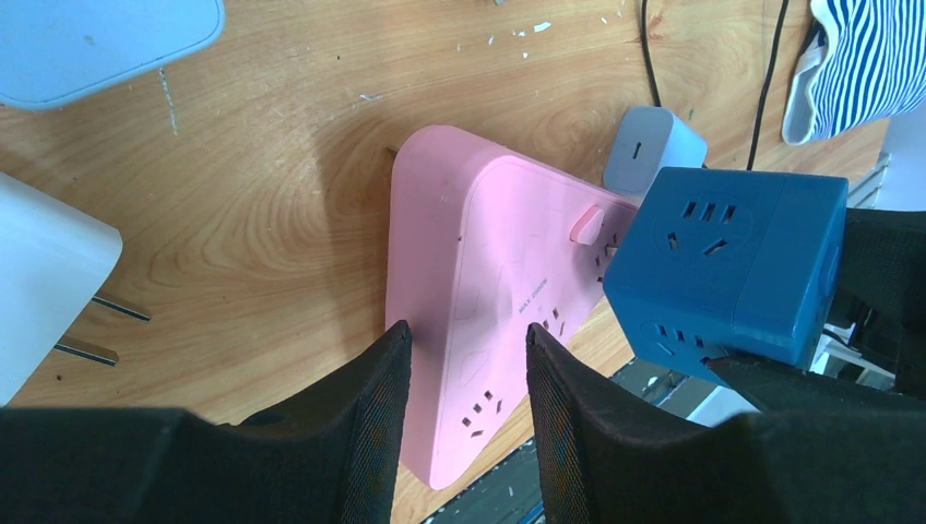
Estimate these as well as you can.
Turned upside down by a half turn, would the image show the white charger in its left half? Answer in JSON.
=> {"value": "yes"}
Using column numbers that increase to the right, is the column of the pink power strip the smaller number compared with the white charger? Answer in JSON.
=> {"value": "yes"}
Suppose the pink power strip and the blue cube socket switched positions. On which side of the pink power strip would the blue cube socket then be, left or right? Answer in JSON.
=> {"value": "left"}
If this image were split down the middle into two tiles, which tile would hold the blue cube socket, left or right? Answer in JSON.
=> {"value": "right"}
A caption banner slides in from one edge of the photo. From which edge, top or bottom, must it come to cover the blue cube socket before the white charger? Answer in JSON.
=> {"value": "bottom"}
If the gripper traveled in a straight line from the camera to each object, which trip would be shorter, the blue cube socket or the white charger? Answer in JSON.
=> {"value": "the blue cube socket"}
